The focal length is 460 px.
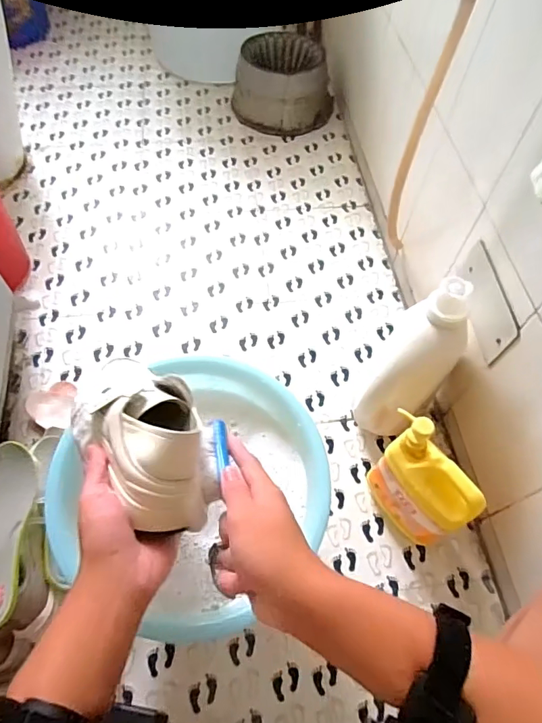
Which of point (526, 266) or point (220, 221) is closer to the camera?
point (526, 266)

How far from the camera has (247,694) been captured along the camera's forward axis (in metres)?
0.683

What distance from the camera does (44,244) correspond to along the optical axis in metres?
1.117

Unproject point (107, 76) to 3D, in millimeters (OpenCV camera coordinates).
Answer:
(-519, -905, 1474)

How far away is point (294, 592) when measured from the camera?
308 mm

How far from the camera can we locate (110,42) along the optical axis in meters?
1.562

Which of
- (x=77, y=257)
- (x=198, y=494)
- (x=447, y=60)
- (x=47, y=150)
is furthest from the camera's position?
(x=47, y=150)

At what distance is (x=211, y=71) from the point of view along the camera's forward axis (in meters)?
1.442

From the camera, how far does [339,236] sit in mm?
1156

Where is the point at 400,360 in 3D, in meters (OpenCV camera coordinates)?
(0.199, -0.002, 0.713)

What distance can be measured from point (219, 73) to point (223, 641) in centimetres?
151.4

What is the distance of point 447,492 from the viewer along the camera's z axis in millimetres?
648

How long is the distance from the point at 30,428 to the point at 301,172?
0.926 metres

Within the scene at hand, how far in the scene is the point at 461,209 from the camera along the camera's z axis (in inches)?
30.48

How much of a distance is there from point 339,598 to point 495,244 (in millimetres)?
591

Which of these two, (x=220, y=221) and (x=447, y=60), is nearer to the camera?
(x=447, y=60)

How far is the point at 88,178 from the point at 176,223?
11.76 inches

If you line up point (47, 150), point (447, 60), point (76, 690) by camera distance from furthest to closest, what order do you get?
point (47, 150) → point (447, 60) → point (76, 690)

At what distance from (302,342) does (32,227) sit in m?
0.728

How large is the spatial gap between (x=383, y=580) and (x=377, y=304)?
1.894 feet

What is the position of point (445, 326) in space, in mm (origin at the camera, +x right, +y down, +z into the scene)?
(253, -51, 674)

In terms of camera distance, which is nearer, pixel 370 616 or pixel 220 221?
pixel 370 616

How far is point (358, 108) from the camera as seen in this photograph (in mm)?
1245
